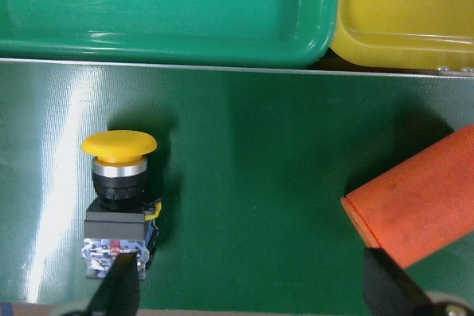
Lining the jaws up with the yellow tray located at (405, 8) requires a translation of 5 inches right and 5 inches up.
The axial distance from the jaws to the yellow tray is 5 inches.
To be aimed dead at the yellow-capped button, I should move in my camera view up.
